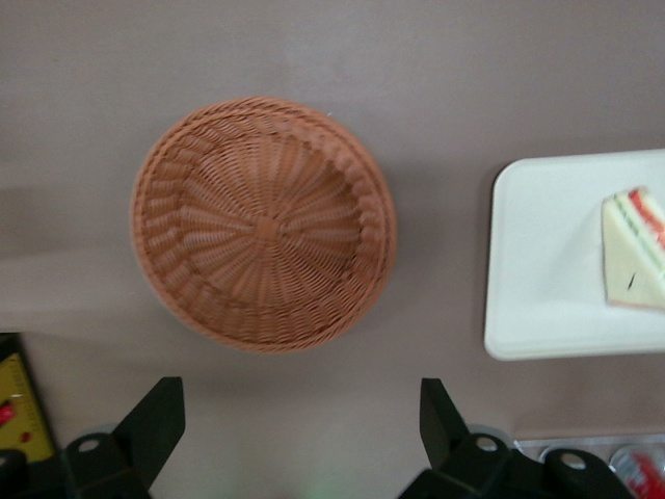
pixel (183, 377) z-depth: 57.6 centimetres
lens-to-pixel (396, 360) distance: 56.1 centimetres
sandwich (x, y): (635, 251)
